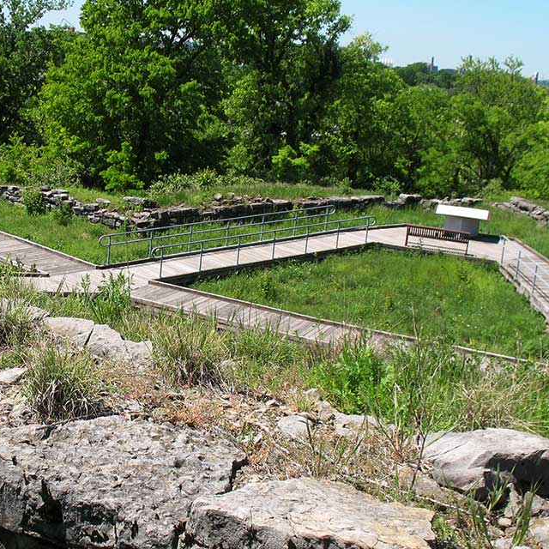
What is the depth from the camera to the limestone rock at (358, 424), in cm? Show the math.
Opposite edges: (333, 422), (377, 426)
Physical size across the view ≈ 35.6 cm
Size in pixels = √((377 - 333)² + (426 - 422)²) = 44 px
Focal length ≈ 750 px
Distance from the camera = focal length · physical size / size in pixels = 750 · 35.6 / 44 = 606.8 cm
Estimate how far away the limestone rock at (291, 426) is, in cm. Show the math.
Opposite edges: (276, 427), (310, 427)
Physical size across the view ≈ 26.4 cm
Size in pixels = 310 - 276 = 34 px
Distance from the camera = focal length · physical size / size in pixels = 750 · 26.4 / 34 = 582.4 cm
